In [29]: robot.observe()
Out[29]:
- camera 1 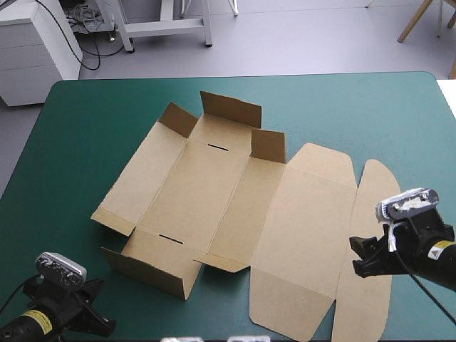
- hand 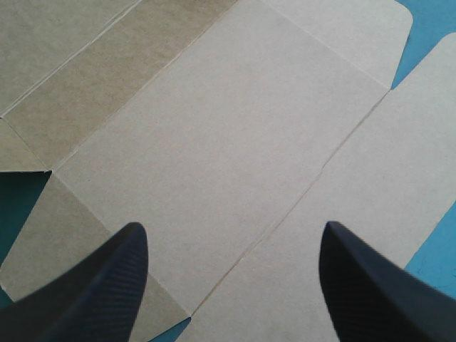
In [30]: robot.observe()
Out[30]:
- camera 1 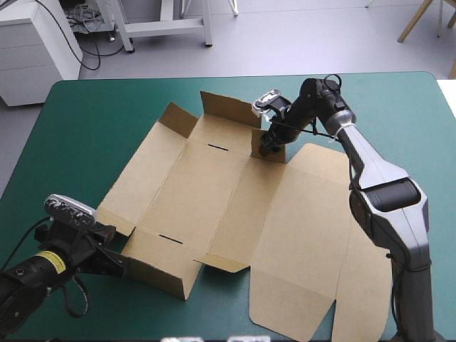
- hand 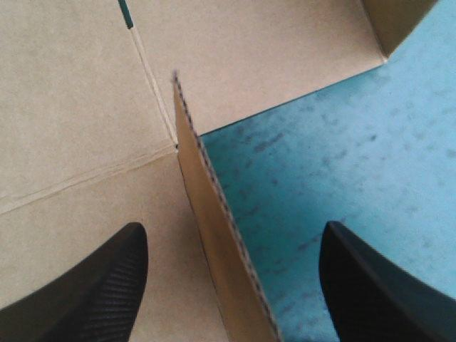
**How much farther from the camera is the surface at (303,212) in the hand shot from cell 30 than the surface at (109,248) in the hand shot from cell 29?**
6.5 cm

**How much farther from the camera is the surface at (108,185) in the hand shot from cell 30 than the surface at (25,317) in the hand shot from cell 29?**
10.9 cm

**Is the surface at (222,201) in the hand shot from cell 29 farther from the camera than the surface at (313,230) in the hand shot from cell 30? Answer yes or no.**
Yes

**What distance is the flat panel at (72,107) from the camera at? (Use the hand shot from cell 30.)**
About 18.0 cm

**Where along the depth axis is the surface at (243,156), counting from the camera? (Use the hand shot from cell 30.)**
About 16.8 cm

